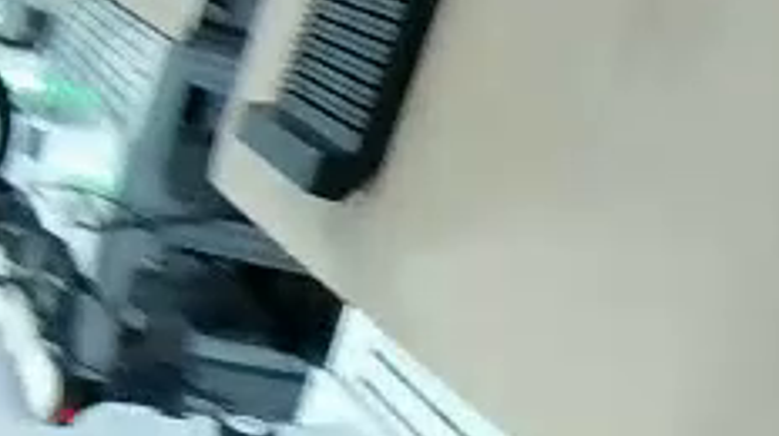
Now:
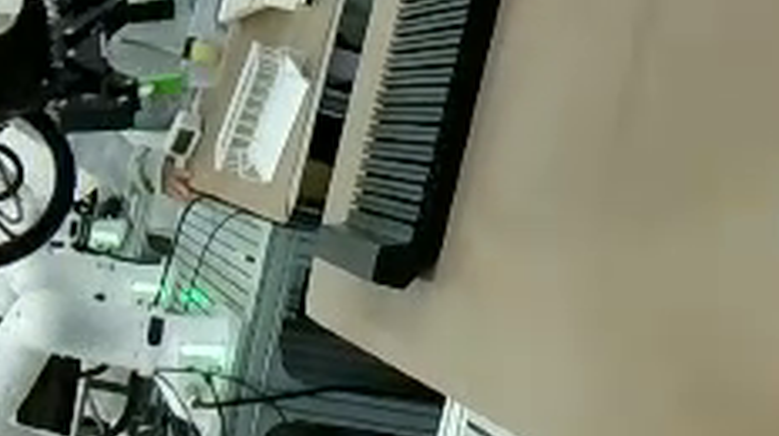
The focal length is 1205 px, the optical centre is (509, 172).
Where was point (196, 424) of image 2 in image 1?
[70, 242]
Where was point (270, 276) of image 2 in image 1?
[161, 96]
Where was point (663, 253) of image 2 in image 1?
[676, 259]
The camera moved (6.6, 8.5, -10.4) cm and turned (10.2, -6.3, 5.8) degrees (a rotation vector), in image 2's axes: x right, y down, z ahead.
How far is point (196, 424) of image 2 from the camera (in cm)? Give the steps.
In image 1: (70, 242)
Lens distortion: too large to triangulate
Estimated depth: about 212.6 cm
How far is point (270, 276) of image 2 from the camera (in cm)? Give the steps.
In image 1: (161, 96)
Lens distortion: too large to triangulate
Estimated depth: about 209.9 cm
